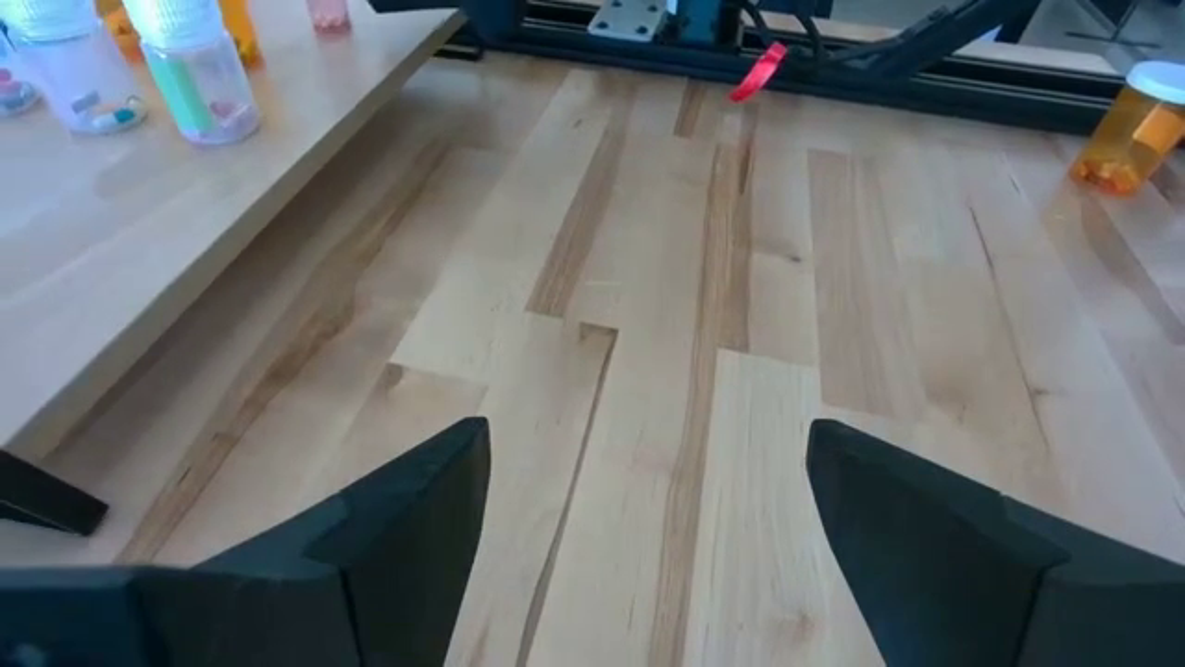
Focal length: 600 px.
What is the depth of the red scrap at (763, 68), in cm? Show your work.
True size ≈ 5.3 cm
Edges: (740, 100), (782, 44)
Size in the image = √((782 - 740)² + (100 - 44)²) = 70 px
Depth = focal length · true size / size in the image = 600 · 5.3 / 70 = 45.4 cm
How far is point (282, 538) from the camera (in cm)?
6.4
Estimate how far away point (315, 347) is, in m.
0.246
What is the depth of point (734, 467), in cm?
21.7
